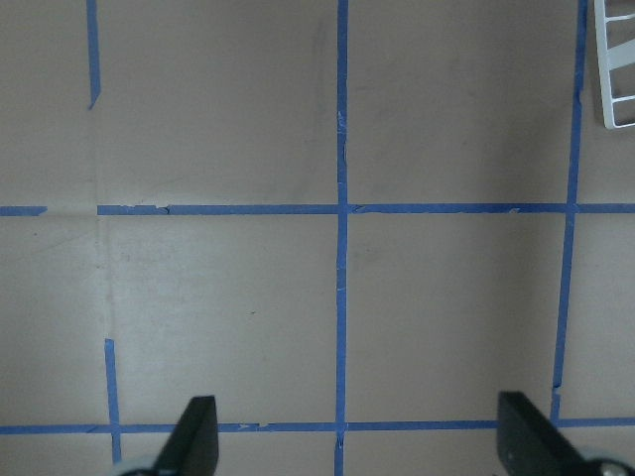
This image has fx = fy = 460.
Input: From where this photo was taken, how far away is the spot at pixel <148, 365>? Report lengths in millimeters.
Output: It's about 492mm away.
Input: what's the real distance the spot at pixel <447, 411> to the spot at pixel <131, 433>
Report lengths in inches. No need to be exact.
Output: I'd say 14in.
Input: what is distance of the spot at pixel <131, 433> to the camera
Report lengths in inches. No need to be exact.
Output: 20in from the camera.
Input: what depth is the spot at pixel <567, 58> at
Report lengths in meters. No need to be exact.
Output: That's 0.46m.
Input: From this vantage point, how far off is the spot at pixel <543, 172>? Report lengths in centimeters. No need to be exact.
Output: Its depth is about 47cm.
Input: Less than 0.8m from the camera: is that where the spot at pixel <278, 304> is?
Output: yep
